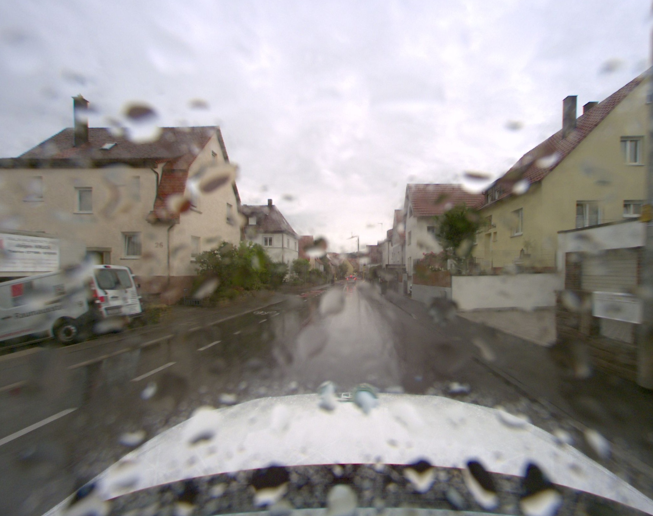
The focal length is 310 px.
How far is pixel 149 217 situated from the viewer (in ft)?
51.6

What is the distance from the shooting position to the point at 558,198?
43.4 feet

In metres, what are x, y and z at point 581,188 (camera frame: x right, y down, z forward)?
(11.23, -3.01, 13.13)

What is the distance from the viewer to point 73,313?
8221mm

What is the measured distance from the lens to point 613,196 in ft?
42.5

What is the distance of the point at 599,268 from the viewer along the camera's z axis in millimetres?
9859

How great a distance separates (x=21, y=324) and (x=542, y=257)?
18.0m

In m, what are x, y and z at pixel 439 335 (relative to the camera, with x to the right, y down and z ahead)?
(2.94, 1.98, 7.71)

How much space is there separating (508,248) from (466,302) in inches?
271

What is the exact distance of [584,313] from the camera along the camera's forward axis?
189 inches

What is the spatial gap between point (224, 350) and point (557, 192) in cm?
1740

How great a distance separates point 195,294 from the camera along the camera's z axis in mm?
18123

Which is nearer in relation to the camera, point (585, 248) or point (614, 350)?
point (614, 350)

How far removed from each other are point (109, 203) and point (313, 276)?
37.2 meters

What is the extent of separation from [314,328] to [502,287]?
24.5 feet

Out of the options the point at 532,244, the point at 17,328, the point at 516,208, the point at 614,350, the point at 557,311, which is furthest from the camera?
the point at 516,208

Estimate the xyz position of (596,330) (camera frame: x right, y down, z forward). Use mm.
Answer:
(4308, 1143, 4619)

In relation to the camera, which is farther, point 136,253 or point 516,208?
point 136,253

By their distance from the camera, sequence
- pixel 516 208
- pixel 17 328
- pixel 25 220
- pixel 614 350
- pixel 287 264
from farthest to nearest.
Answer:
pixel 287 264
pixel 25 220
pixel 516 208
pixel 17 328
pixel 614 350

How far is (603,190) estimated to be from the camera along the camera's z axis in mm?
13016

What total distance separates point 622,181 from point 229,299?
62.9 ft

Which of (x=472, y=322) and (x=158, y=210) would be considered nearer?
(x=472, y=322)

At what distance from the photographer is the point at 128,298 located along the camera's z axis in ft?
31.0
